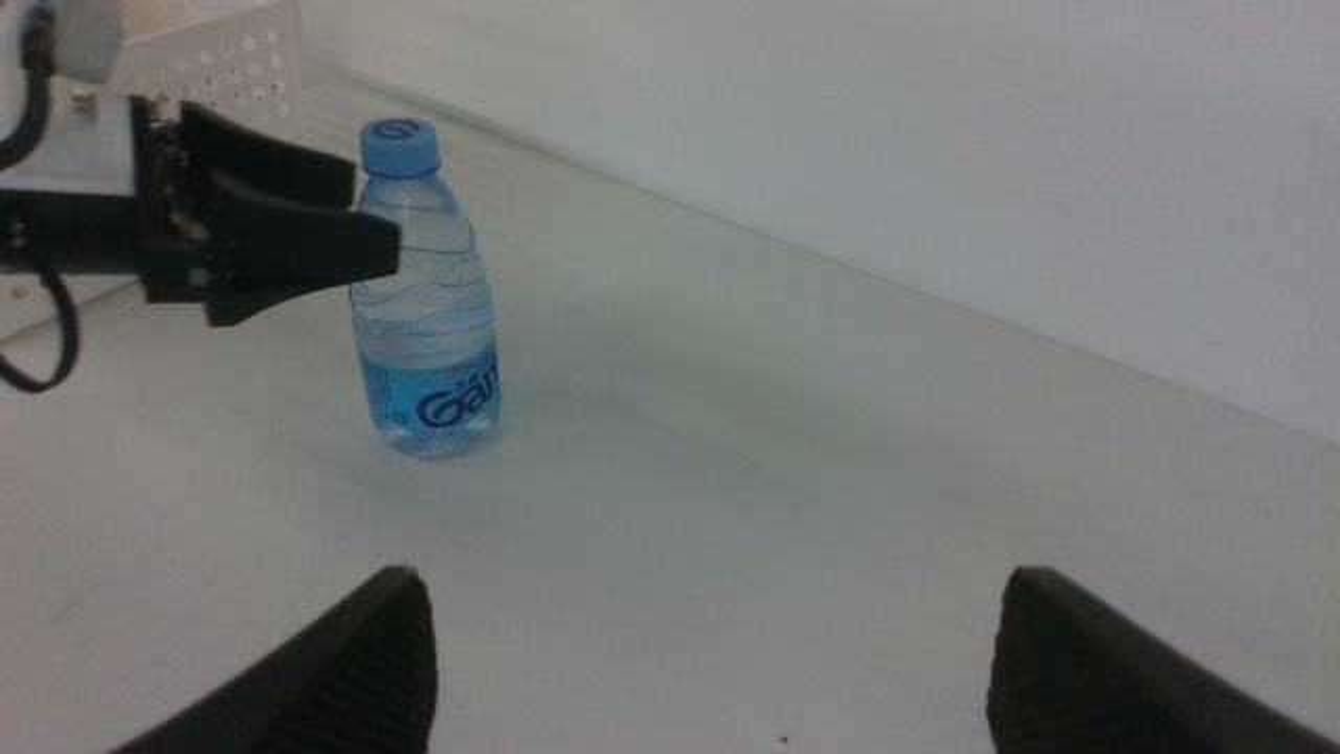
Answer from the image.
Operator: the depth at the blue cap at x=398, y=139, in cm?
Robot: 39.6
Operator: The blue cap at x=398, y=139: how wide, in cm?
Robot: 3.0
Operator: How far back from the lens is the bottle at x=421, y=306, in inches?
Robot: 16.7
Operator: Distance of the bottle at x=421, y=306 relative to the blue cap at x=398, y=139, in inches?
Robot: 2.9
